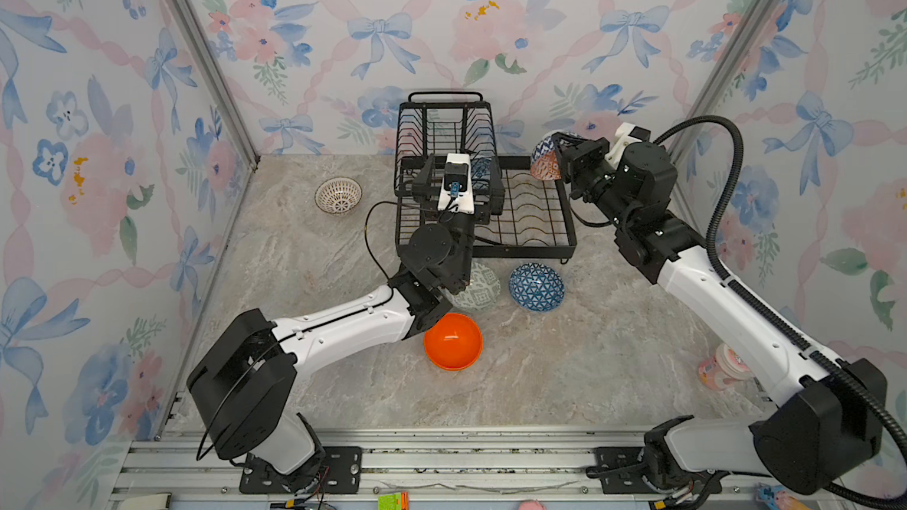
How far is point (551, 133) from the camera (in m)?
1.201
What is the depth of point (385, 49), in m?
1.015
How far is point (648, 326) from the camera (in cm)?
92.3
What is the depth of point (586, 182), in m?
0.658
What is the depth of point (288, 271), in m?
1.007
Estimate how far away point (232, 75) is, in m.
1.056
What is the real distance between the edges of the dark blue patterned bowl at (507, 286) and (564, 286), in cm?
11.9
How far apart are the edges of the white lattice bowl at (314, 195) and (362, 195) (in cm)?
11.7
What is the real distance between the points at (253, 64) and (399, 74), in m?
0.342
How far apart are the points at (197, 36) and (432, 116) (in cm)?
56.0
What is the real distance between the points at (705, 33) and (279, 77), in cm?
98.4
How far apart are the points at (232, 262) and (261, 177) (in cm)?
27.1
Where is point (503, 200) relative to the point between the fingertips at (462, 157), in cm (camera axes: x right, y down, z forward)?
5.8, 7.0, -4.4
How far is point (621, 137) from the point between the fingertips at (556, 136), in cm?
10.6
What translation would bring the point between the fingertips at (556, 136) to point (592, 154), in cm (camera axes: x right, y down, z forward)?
2.9, 4.2, -9.3
